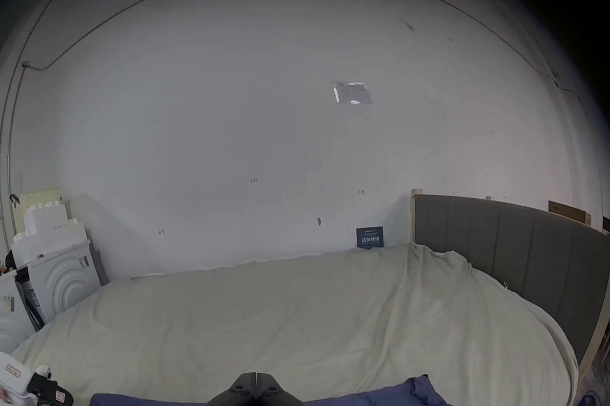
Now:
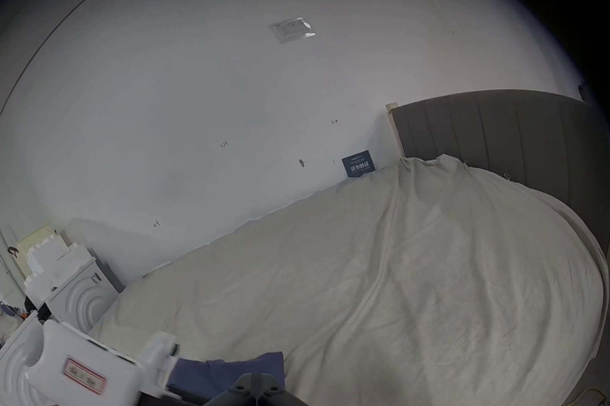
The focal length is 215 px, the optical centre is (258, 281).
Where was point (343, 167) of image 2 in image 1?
[355, 236]
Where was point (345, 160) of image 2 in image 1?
[359, 230]
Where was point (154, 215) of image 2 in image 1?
[163, 222]
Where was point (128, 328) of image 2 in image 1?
[106, 329]
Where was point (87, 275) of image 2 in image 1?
[76, 255]
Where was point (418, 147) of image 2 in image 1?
[430, 238]
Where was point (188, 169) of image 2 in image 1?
[211, 190]
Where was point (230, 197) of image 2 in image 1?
[242, 231]
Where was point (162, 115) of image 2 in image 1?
[206, 129]
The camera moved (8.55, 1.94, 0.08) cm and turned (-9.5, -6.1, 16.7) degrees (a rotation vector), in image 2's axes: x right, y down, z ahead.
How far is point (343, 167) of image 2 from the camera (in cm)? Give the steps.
Match in image 1: (355, 236)
Lens distortion: too large to triangulate
Depth by eye ≈ 104.9 cm
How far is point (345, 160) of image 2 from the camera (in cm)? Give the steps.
Match in image 1: (359, 230)
Lens distortion: too large to triangulate
Depth by eye ≈ 102.5 cm
